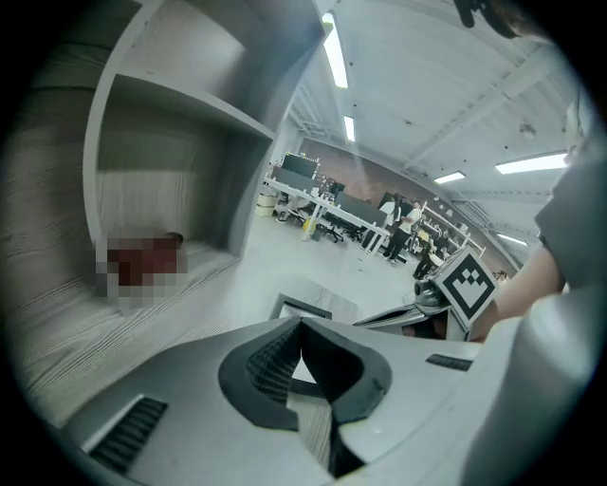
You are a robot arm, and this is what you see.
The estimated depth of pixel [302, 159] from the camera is 2.31 m.
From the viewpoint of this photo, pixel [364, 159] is 4.25 m away.
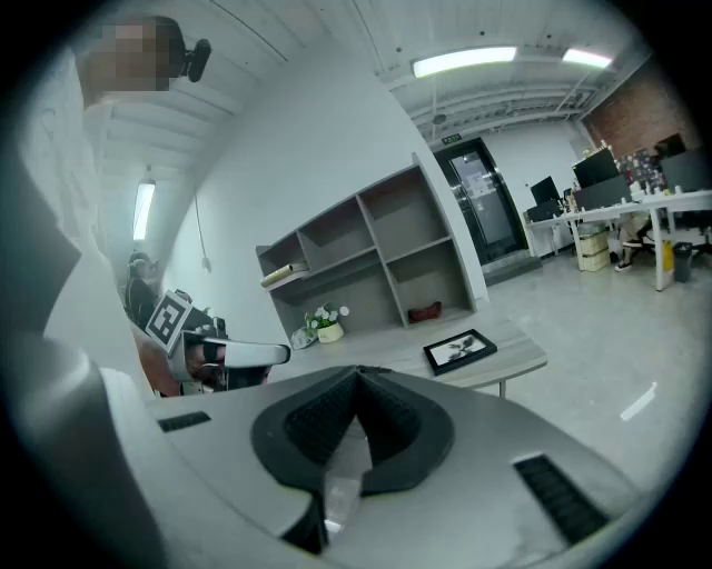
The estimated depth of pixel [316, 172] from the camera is 0.77 m.
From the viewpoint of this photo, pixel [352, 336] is 0.78 m away.
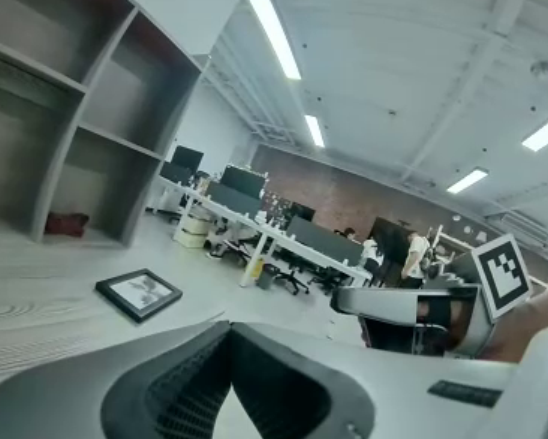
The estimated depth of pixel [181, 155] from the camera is 3.35 m.
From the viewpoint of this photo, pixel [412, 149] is 3.82 m away.
